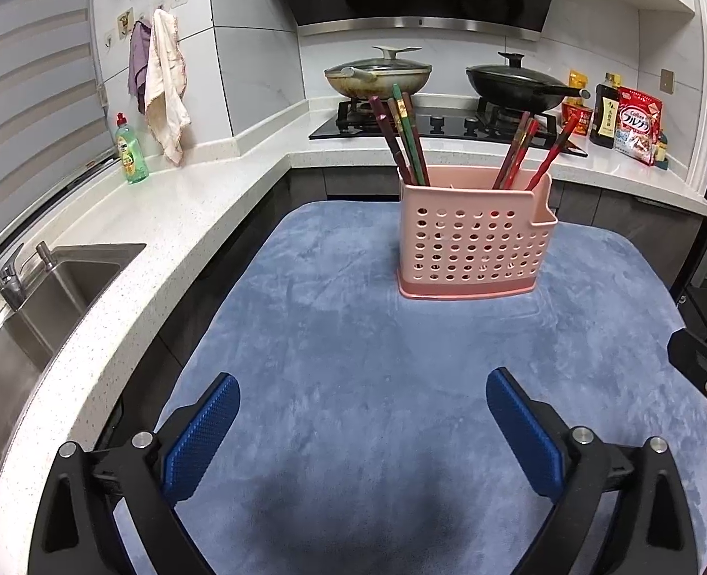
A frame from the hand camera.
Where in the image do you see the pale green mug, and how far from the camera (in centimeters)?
I can't answer that: there isn't a pale green mug in the photo.
Say the depth of the pink perforated holder. Answer in centimeters.
31.0 cm.
Please tell me the depth of the blue cloth at (360, 358) as seen from the camera. Answer in centimeters.
31.5 cm.
What's the depth to the spot at pixel (414, 529), in centimeters?
18.6 cm.
